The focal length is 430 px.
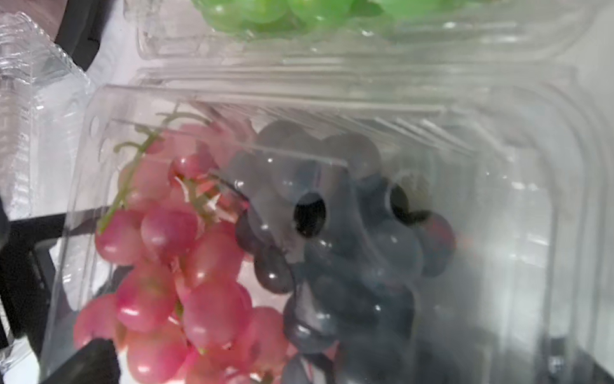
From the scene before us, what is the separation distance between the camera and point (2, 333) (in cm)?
19.2

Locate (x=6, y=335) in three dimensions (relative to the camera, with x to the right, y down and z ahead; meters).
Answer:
(-0.123, 0.053, 0.193)

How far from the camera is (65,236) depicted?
0.639 feet

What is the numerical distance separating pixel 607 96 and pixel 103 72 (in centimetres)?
35.6

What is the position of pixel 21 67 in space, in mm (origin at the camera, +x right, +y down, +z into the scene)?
(-232, -96, 349)

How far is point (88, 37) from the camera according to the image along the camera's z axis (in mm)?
364

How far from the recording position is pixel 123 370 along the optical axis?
269 mm

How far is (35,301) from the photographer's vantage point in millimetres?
194

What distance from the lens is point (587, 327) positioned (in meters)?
0.114

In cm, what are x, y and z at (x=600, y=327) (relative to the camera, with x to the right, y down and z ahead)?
(7.5, 3.1, 11.2)

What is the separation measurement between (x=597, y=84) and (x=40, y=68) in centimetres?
39.4

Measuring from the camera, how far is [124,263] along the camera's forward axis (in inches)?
6.08

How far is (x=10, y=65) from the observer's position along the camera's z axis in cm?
34.4

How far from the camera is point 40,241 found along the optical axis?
19.6cm
